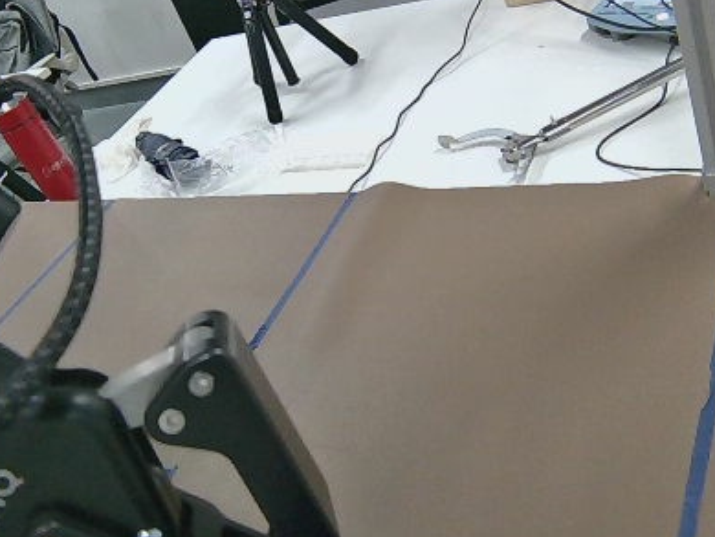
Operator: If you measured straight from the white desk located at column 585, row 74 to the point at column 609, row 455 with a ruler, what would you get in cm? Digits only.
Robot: 68.8
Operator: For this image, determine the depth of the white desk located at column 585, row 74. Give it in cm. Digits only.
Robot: 112.2
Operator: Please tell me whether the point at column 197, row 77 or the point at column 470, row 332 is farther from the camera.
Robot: point at column 197, row 77
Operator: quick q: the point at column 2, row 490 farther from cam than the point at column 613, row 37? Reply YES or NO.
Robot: NO
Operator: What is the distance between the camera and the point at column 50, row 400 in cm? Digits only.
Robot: 16.3
